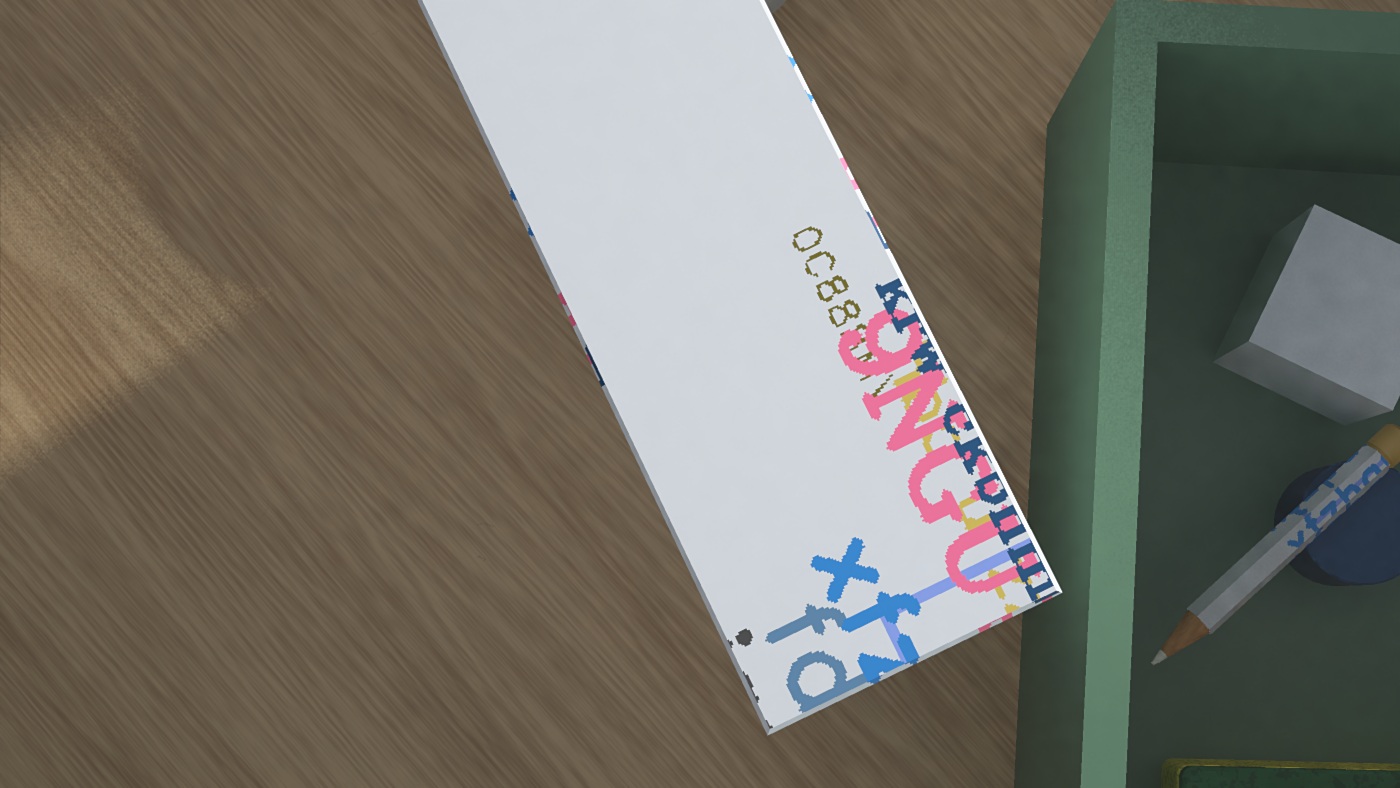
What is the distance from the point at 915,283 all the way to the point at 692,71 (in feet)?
0.88

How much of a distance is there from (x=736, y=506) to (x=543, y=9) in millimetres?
91

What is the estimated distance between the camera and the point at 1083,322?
1.544 feet

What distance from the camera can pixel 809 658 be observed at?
295mm

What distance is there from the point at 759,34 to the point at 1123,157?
0.17 meters

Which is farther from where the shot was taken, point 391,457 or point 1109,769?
point 391,457

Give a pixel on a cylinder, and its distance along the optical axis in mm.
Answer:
(1351, 535), 521 mm

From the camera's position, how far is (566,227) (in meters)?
0.30

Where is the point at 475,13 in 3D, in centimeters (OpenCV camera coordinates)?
(-3.8, -6.5, 31.0)

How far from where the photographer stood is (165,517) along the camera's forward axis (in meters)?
0.57

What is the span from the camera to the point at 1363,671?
1.784 ft

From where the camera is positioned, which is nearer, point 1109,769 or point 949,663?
point 1109,769

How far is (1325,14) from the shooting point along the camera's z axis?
1.471 ft

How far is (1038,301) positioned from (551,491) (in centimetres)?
16.1

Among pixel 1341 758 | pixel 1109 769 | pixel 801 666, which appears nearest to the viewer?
pixel 801 666

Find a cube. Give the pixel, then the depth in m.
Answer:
[1322,319], 0.513 m

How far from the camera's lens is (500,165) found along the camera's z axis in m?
0.31

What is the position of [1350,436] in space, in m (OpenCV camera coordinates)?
(0.197, 0.013, 0.552)

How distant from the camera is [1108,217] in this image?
445 mm
